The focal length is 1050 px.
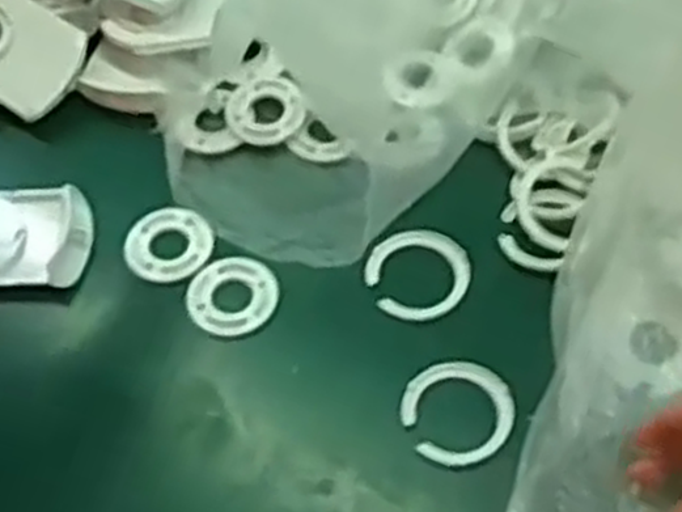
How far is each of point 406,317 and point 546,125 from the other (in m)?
0.142

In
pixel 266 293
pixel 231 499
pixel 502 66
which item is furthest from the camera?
pixel 502 66

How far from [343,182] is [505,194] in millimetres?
89

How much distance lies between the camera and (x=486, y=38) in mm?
596

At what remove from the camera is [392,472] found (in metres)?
0.481

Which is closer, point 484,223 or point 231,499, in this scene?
point 231,499

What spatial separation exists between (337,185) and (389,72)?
0.074 metres

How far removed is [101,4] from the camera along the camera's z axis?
632mm

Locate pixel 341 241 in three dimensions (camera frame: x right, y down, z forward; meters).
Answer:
(0.000, -0.008, 0.556)

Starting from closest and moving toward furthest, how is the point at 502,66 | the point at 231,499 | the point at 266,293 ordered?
the point at 231,499
the point at 266,293
the point at 502,66

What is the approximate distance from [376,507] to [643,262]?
0.174 meters

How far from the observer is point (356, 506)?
1.552 ft

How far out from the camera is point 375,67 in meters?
0.598

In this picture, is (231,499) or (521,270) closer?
(231,499)

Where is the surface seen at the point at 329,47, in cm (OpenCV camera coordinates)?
(-0.7, -11.9, 60.3)

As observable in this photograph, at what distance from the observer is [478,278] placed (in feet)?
1.764

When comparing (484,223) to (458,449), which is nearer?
(458,449)

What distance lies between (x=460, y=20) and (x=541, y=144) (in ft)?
0.309

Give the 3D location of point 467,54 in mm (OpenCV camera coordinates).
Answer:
(73, -116, 599)

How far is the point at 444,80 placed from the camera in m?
0.590

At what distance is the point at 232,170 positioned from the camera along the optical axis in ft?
1.926

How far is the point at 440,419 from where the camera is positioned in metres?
0.493

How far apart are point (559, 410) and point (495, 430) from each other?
40 millimetres
